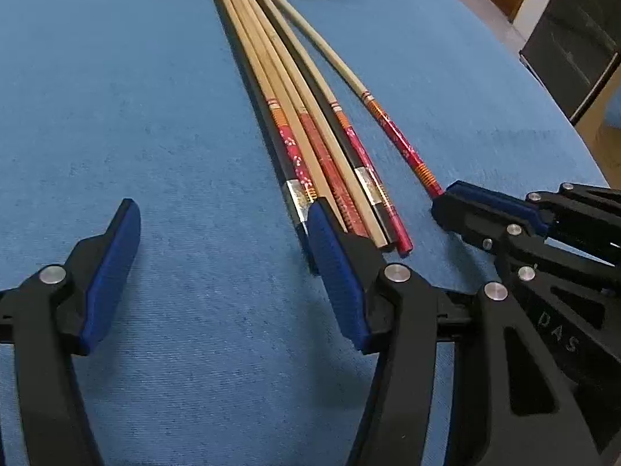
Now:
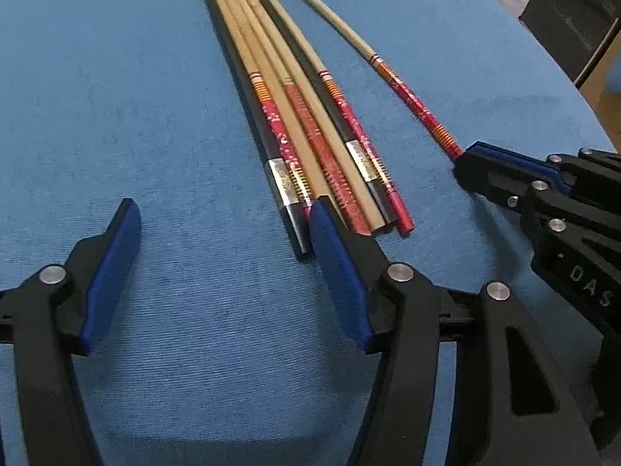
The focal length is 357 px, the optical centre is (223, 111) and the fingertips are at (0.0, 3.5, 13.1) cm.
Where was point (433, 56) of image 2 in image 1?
[434, 92]
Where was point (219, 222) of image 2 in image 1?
[241, 235]
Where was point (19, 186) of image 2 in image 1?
[42, 192]
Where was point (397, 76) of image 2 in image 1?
[385, 114]
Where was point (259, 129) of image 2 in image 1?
[277, 152]
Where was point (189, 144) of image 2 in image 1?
[214, 162]
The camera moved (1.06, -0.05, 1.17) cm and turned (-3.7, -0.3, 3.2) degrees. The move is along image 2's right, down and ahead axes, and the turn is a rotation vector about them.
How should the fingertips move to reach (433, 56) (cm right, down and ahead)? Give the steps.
In image 1: (434, 92)
Lens distortion: too large to triangulate
Estimated depth ≈ 19.7 cm
Right of the camera ≈ 13.4 cm
Down from the camera ≈ -3.5 cm
From the fingertips = (right, down, depth) - fingertips = (13.4, -3.5, 19.7) - (0.0, 3.5, 13.1) = (13.4, -7.0, 6.6) cm
Would the fingertips close on that exact spot? no
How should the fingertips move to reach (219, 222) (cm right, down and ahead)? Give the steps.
In image 1: (241, 235)
Lens distortion: small
With the camera's turn undone = (241, 235) rotated by (3.7, 0.3, -3.2) degrees = (249, 209)
Disparity in x = 249 - 219 = 30 px
Pixels from centre = 249 - 223 = 26 px
Depth = (focal length * move right - pixels from centre * move ahead) / disparity = (357 * 1.06 - 26 * 1.17) / 30 = (378.42 - 30.42) / 30 = 348 / 30 = 11.6 cm
Right of the camera = (x - centre x) * depth / focal length = (219 - 223) * 11.6 / 357 = -0.1 cm
Down from the camera = (y - centre y) * depth / focal length = (222 - 111) * 11.6 / 357 = 3.6 cm
From the fingertips = (right, down, depth) - fingertips = (-0.1, 3.6, 11.6) - (0.0, 3.5, 13.1) = (-0.1, 0.1, -1.5) cm
Would the fingertips close on that exact spot? yes
